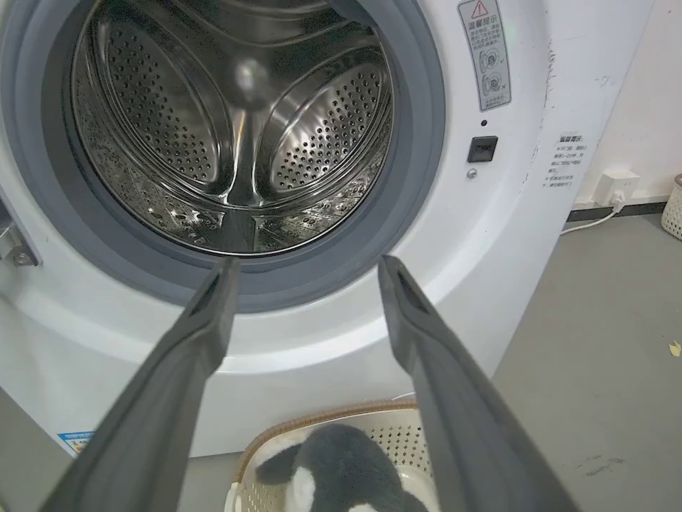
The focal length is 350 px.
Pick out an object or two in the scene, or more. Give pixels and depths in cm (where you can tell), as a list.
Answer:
- basket (321, 419)
- plush laundry (348, 470): 35.9 cm
- open washing machine (509, 235): 34.3 cm

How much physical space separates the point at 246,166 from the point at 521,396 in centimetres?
66.6

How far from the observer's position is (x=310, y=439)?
39.7 centimetres

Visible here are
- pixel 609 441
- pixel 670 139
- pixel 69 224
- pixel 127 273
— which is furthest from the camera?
pixel 670 139

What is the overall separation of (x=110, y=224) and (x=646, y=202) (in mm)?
1414

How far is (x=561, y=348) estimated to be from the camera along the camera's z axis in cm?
73.5

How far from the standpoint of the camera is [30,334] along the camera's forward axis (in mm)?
315

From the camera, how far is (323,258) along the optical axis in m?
0.39

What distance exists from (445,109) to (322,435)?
35.5 cm

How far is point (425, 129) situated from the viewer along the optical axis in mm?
281

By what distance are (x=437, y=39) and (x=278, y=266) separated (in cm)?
27.5

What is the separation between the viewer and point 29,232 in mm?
274

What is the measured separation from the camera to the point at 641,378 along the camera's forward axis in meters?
0.69

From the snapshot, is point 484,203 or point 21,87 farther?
point 484,203

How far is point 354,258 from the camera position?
1.159 feet

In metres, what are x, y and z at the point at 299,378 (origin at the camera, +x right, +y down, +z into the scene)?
(-0.054, 0.151, 0.426)

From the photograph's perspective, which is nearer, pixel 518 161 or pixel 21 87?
pixel 21 87

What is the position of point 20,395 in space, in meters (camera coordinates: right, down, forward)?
(-0.371, 0.163, 0.364)
